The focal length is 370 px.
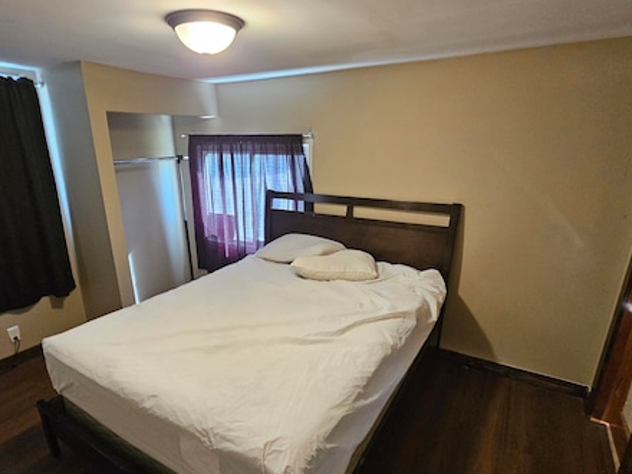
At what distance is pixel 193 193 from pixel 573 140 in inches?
126

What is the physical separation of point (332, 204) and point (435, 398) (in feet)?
5.58

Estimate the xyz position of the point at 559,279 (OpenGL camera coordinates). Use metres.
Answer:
(1.59, -0.30, -2.60)

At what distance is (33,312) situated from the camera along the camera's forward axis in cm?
288

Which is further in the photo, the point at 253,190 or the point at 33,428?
the point at 253,190

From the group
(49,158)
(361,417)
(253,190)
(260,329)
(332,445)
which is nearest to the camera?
(332,445)

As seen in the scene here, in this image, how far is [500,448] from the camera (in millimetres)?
2128

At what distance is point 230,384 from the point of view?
4.86 ft

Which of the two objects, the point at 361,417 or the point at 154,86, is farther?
the point at 154,86

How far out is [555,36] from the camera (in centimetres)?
227

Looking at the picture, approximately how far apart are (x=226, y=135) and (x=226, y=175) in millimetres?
373

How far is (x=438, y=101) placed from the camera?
2784 millimetres

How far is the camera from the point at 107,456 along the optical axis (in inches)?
61.2

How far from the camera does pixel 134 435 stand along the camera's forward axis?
1.48 m

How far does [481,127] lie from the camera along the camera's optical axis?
268cm

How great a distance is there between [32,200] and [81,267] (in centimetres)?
70

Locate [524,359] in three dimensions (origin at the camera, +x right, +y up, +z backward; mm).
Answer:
(1504, -909, -2790)

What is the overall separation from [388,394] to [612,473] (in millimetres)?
1306

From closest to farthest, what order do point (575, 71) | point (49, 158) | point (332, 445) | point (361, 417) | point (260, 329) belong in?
point (332, 445) → point (361, 417) → point (260, 329) → point (575, 71) → point (49, 158)

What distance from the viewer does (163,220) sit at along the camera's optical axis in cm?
390

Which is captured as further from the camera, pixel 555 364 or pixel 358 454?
pixel 555 364

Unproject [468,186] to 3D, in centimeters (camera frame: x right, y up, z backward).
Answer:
(105, 34, -277)

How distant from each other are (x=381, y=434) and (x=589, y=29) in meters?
2.31
